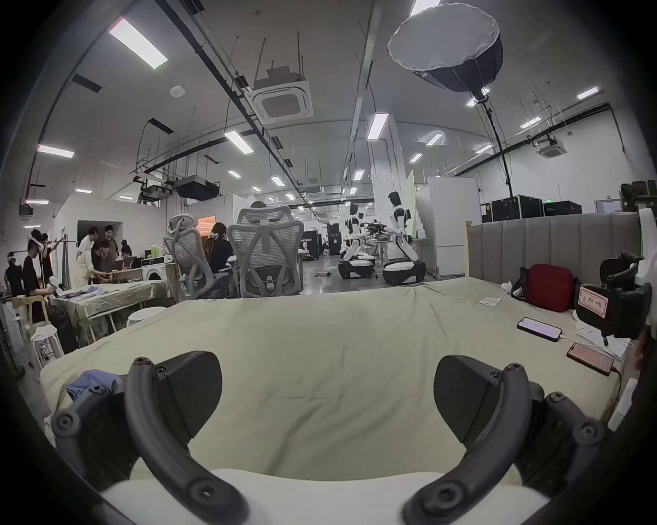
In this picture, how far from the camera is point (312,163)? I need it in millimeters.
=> Its depth is about 7060 millimeters.
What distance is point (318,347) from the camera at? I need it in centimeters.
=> It's roughly 51.1 centimeters from the lens.
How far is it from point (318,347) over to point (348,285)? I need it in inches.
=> Just about 112.8 inches.
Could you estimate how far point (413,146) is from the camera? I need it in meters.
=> 5.729 meters.
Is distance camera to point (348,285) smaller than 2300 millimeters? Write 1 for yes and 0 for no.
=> 0
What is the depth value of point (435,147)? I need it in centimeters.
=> That's 571.9 centimeters.
